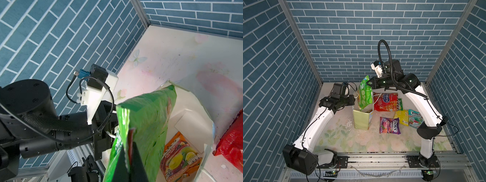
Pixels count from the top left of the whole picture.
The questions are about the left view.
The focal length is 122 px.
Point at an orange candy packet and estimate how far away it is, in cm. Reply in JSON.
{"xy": [180, 154], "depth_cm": 34.8}
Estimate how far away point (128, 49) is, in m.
0.786
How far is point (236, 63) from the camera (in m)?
0.439
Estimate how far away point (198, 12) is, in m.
0.506
